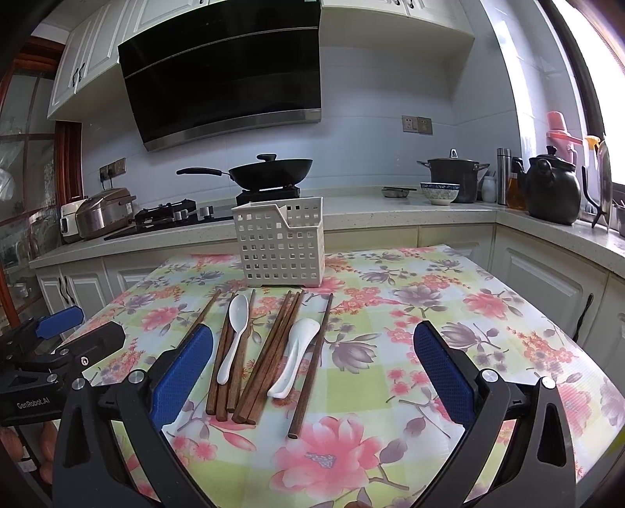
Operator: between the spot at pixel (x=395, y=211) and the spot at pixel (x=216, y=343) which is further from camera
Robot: The spot at pixel (x=395, y=211)
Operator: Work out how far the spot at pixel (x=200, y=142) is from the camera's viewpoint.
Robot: 103.1 cm
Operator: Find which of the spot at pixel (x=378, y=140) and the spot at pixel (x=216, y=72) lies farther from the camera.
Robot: The spot at pixel (x=378, y=140)
